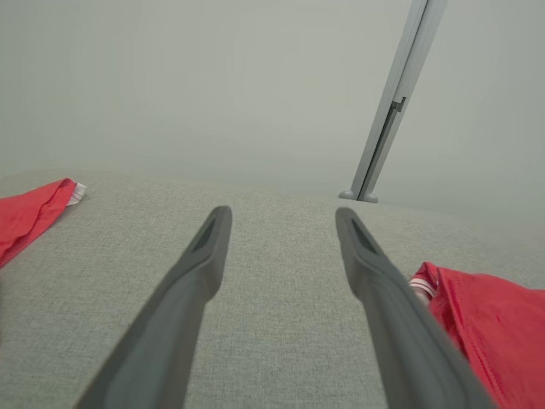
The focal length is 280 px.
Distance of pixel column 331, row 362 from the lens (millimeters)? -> It's 205 millimeters away.
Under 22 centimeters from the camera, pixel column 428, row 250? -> no
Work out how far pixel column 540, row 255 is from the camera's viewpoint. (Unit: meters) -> It's 0.369 meters away.
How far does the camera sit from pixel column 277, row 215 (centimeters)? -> Somewhere near 36.8 centimeters.
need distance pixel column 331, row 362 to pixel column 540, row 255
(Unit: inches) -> About 15.2 inches apart.
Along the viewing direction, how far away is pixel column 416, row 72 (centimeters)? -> Depth: 59.3 centimeters.
